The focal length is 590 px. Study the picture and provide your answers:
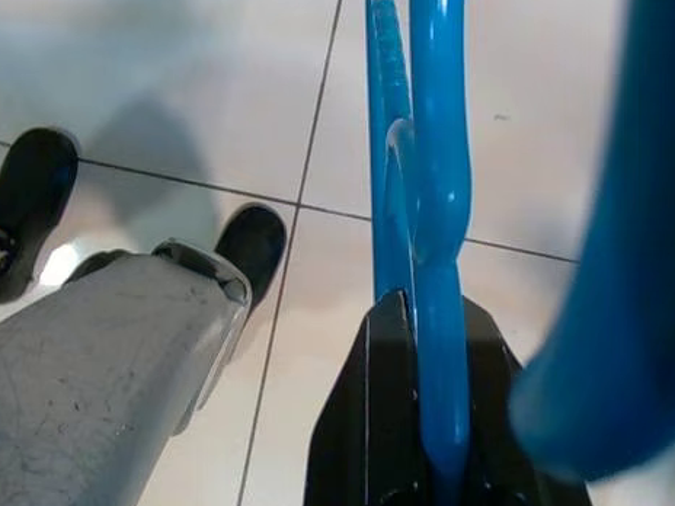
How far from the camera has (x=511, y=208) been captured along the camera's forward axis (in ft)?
2.149

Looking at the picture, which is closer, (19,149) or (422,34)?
(422,34)

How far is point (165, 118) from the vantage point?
2.115ft

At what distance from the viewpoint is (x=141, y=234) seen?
663mm

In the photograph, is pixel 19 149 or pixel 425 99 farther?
pixel 19 149

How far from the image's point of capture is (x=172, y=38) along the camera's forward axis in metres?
0.632

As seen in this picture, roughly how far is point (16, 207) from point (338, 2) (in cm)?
39.9

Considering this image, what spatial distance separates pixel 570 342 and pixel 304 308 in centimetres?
60.4

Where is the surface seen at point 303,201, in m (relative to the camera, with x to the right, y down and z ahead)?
(-0.038, -0.059, 0.657)

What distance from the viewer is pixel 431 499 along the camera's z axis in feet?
0.225

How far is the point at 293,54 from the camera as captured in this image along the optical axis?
2.089ft

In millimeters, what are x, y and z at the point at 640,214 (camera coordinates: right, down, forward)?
(36, -5, 68)

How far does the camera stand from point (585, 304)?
0.230 ft

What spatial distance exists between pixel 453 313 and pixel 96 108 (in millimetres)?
651

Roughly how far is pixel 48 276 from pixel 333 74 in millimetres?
386

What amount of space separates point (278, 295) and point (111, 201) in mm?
211

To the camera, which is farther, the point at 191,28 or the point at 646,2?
the point at 191,28

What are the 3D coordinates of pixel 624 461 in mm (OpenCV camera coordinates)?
(35, 25, 70)

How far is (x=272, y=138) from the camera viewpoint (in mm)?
649

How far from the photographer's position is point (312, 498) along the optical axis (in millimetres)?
65
